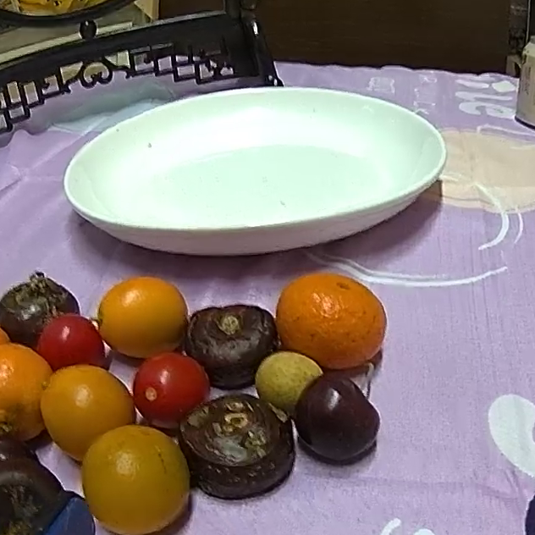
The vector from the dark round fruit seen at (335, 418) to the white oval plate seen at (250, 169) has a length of 24.6 cm.
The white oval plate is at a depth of 36.3 cm.
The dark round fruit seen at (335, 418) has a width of 3.1 cm.
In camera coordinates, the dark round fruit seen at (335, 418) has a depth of 17.7 cm.
